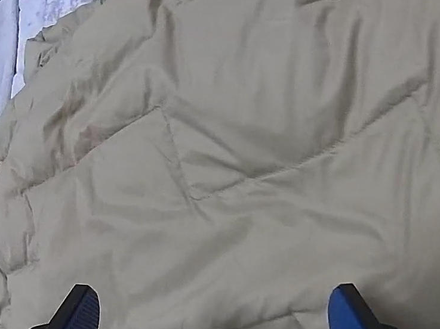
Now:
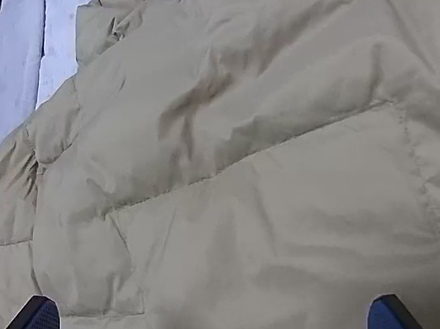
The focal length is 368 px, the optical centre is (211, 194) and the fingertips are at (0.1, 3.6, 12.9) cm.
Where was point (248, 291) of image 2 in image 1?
[80, 238]
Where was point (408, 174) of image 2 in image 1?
[165, 157]
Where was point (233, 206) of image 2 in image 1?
[76, 182]
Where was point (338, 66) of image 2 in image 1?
[126, 87]
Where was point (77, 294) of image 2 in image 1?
[10, 251]
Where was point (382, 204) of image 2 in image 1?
[149, 178]
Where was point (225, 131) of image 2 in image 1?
[76, 135]
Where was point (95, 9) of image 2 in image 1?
[37, 42]
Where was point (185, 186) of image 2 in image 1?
[62, 172]
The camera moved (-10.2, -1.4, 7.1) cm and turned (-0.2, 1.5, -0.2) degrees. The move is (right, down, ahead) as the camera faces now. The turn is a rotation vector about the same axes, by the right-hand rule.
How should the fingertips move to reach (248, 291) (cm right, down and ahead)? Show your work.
Same point in image 1: (80, 238)
Lens distortion: small
Without the rotation = (80, 238) rotated by (0.2, -1.5, 0.2) degrees = (69, 237)
Shift in x = 69 − 248 = -179 px
Pixels from centre = 69 − 211 = -142 px
Depth = (focal length × move right − pixels from centre × move ahead) ÷ shift = (368 × (-10.2) − (-142) × 7.1) ÷ (-179) = (-3753.6 − (-1008.2)) ÷ (-179) = -2745.4 ÷ (-179) = 15.3 cm
Right of the camera ≈ 1.6 cm
Down from the camera ≈ 4.2 cm
From the fingertips = (right, down, depth) − fingertips = (1.6, 4.2, 15.3) − (0.1, 3.6, 12.9) = (1.5, 0.6, 2.4) cm
Would the fingertips close on that exact spot? no
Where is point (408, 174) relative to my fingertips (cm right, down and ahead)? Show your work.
Same point in image 1: (165, 157)
Lens distortion: too large to triangulate
Depth by eye ≈ 12.2 cm
Right of the camera ≈ 7.3 cm
Down from the camera ≈ -0.7 cm
From the fingertips = (right, down, depth) − fingertips = (7.3, -0.7, 12.2) − (0.1, 3.6, 12.9) = (7.2, -4.3, -0.7) cm
Would the fingertips close on that exact spot? no
